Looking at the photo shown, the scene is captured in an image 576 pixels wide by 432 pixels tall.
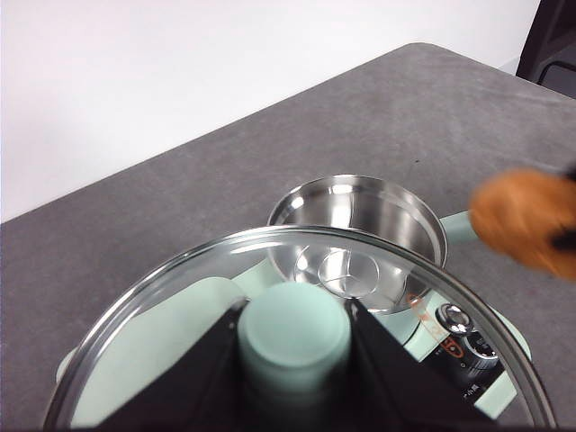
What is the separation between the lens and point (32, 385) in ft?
1.352

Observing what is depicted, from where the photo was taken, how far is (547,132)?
2.280ft

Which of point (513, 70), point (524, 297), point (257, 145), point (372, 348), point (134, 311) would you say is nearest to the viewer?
point (372, 348)

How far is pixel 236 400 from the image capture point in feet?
0.311

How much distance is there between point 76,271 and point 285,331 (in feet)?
1.599

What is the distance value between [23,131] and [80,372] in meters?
0.490

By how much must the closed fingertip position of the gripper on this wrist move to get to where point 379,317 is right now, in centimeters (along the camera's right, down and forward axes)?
(6.7, 5.2, 20.5)

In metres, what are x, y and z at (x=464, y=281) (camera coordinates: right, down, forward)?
(0.203, 0.078, 0.490)

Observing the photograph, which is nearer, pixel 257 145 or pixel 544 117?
pixel 257 145

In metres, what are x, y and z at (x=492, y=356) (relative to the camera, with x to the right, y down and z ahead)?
(0.166, 0.118, 0.346)

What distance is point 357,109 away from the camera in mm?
753

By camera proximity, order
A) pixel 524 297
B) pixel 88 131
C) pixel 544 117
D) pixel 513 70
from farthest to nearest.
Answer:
1. pixel 513 70
2. pixel 544 117
3. pixel 88 131
4. pixel 524 297

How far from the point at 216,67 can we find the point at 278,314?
612mm

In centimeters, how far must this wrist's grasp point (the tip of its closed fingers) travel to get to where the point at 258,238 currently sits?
5.9

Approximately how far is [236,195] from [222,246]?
42.7 centimetres

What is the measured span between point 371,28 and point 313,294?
836 mm

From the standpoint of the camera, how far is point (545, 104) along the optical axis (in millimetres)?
753

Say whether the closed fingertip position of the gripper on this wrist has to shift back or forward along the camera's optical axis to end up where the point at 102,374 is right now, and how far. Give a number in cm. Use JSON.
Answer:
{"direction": "forward", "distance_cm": 2.2}

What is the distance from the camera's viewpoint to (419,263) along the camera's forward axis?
0.549ft

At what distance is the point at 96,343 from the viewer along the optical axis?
148 mm

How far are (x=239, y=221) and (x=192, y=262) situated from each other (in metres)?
0.392

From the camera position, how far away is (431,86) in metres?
0.805

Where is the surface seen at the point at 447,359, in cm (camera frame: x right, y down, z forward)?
(13.4, 12.6, 35.9)

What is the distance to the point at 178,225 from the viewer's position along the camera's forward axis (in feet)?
1.826

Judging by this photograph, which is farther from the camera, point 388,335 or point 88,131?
point 88,131

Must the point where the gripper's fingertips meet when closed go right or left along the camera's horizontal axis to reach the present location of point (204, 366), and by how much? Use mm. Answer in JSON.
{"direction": "left", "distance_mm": 20}
